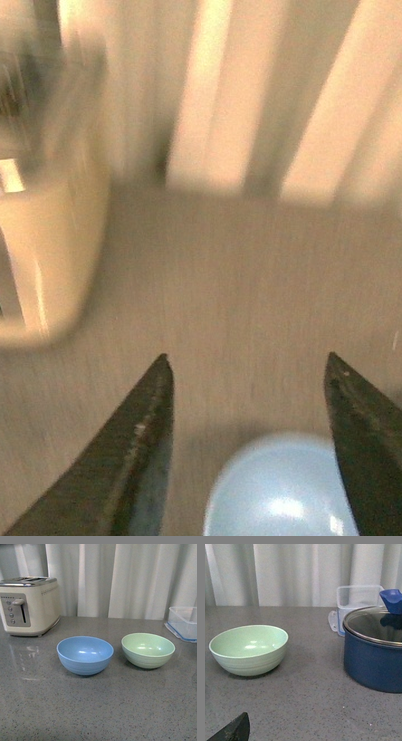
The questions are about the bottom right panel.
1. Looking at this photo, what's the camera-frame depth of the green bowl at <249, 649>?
The green bowl at <249, 649> is at a depth of 467 mm.
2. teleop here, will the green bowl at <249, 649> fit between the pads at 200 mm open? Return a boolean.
True
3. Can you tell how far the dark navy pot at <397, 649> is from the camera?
From where the picture was taken, the dark navy pot at <397, 649> is about 316 mm away.
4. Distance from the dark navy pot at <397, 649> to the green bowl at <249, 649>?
A straight line from the green bowl at <249, 649> to the dark navy pot at <397, 649> would be 290 mm long.
